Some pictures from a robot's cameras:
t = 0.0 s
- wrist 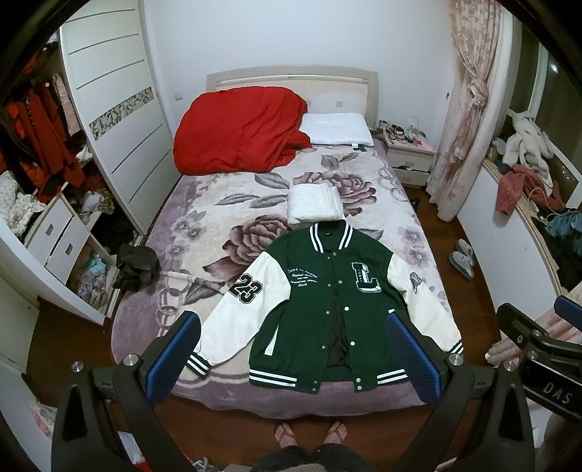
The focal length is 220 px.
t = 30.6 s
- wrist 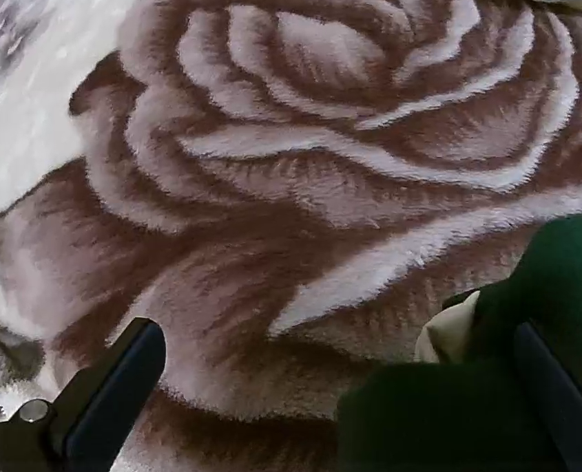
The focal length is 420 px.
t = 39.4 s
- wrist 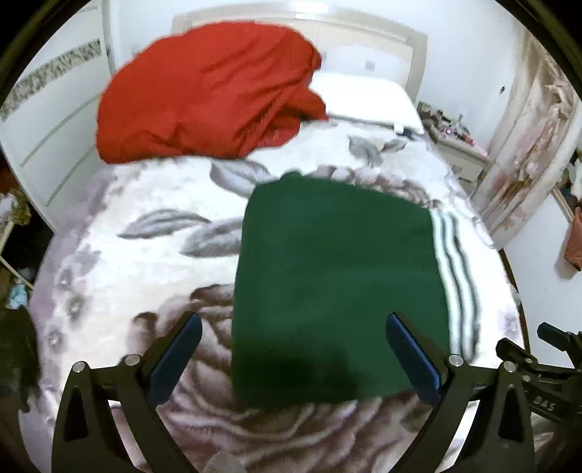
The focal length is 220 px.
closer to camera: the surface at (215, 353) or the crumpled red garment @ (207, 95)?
The surface at (215, 353).
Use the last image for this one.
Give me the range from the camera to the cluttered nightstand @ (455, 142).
About 73.8 centimetres.
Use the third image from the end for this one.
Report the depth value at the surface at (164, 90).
About 137.1 centimetres.
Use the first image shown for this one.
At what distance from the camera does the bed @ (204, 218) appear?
About 102.3 centimetres.
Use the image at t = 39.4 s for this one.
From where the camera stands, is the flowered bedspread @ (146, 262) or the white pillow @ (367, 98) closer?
The flowered bedspread.
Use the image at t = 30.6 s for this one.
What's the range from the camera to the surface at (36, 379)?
About 23.6 centimetres.
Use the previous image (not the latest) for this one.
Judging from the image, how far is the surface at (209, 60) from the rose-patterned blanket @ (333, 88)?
About 9.3 centimetres.
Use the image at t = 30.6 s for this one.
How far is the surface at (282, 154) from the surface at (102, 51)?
About 20.2 centimetres.
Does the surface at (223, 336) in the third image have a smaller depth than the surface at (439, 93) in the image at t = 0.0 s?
Yes.
